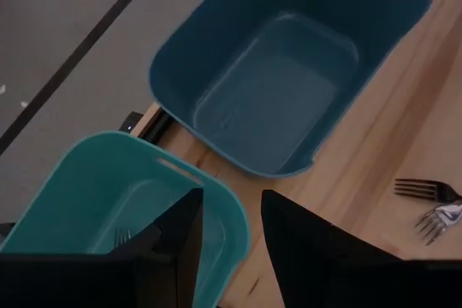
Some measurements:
How far to the left or right of where the gripper is pointing is the silver fork at pixel (x=443, y=216)? Measure in meters. Roughly is fine. Answer: right 0.25 metres
The blue bin at pixel (x=266, y=63) sideways from the fingers: how far? Measure in meters. Roughly is fine. Answer: right 0.06 metres
What's the depth of the silver fork at pixel (x=443, y=216) in this frame? Measure in meters. Roughly is fine. Answer: approximately 0.31 metres
in gripper frame, up/down to the blue bin at pixel (x=266, y=63)? Measure in meters. Roughly is fine. Answer: up 0.05 metres
How far ahead of your fingertips is the blue bin at pixel (x=266, y=63), counting only the way the gripper faces? Measure in meters. Roughly is fine. Answer: approximately 0.31 metres
